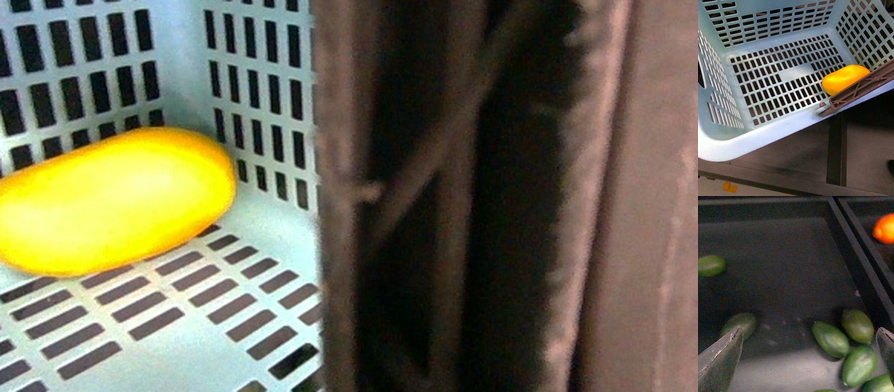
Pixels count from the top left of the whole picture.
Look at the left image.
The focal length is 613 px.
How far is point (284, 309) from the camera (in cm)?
26.2
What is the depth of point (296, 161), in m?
0.30
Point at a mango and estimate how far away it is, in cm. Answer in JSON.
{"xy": [99, 199], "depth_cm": 26.9}
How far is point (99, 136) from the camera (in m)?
0.30
